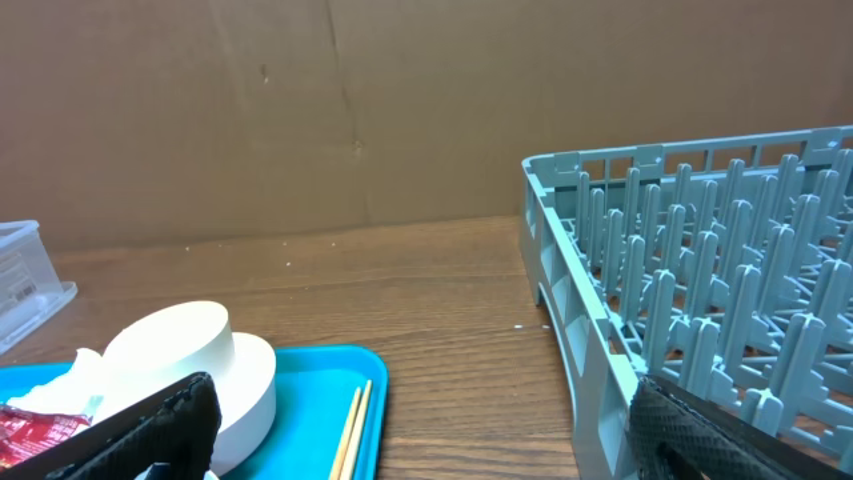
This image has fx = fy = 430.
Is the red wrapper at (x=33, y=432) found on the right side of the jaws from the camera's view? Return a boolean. false
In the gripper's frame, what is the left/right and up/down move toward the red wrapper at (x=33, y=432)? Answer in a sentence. The sideways and vertical offset from the gripper's axis to the red wrapper at (x=33, y=432) is 28.6 cm left and 18.9 cm down.
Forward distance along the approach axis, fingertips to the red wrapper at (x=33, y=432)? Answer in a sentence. Moving straight along its axis, the tool tip reaches the level of the red wrapper at (x=33, y=432) after 15.4 cm.
